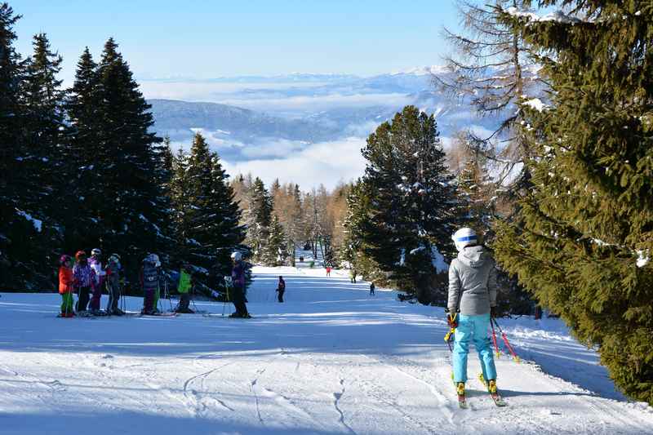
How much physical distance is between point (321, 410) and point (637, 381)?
449 centimetres

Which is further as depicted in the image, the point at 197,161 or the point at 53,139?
the point at 197,161

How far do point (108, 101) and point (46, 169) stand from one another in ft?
16.7

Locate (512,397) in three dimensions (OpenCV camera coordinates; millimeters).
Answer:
(2172, 2110, 6957)

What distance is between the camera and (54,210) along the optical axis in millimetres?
29172

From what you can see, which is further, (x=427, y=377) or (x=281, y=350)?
(x=281, y=350)

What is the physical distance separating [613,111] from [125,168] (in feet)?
93.8

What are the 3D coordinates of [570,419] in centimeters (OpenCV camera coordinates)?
(254, 210, 617)

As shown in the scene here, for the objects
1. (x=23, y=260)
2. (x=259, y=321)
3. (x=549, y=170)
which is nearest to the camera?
(x=549, y=170)

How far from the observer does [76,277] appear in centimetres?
1538

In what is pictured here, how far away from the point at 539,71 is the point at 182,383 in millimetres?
6637

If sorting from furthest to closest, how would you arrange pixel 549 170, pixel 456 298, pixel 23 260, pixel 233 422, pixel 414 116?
1. pixel 414 116
2. pixel 23 260
3. pixel 549 170
4. pixel 456 298
5. pixel 233 422

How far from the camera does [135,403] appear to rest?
6.10m

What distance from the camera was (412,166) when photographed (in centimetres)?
3625

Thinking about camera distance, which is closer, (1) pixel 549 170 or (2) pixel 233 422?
(2) pixel 233 422

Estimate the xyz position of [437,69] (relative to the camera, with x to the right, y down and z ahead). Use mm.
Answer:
(3446, -4569, 18391)

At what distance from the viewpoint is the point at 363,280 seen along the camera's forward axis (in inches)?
2557

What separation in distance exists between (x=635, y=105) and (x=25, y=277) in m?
28.8

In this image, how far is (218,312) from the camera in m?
21.0

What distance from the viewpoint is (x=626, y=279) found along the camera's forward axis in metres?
6.73

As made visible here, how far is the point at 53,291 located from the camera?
103 ft

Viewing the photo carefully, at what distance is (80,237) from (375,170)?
62.4 feet

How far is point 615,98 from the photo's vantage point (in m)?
7.53
